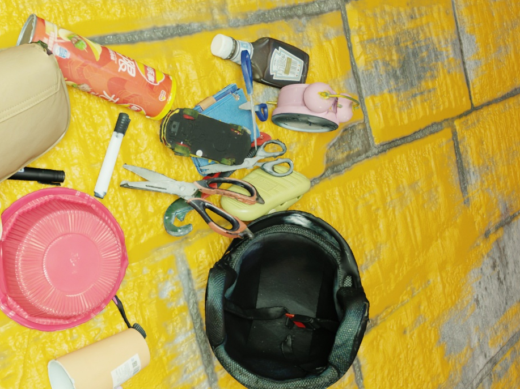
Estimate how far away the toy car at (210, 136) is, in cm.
79.5
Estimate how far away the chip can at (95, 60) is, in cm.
71.3
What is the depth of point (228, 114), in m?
0.830
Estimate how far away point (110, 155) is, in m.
0.741
